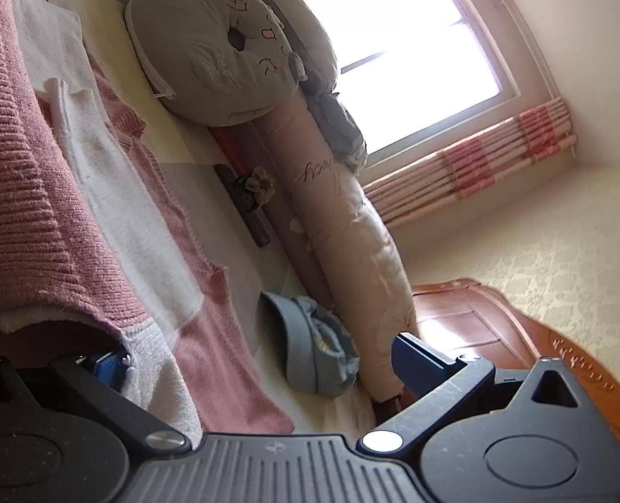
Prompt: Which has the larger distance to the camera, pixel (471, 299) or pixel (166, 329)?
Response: pixel (471, 299)

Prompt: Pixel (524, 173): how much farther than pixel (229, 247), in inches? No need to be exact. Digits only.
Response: 75

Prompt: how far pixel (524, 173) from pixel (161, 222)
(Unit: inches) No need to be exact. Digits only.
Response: 109

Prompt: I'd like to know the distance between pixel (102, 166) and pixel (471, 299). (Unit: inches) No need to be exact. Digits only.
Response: 59

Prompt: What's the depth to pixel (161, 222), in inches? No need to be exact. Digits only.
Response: 11

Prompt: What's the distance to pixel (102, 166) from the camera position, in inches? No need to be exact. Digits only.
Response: 9

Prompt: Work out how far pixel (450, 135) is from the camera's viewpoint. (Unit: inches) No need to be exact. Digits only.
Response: 94

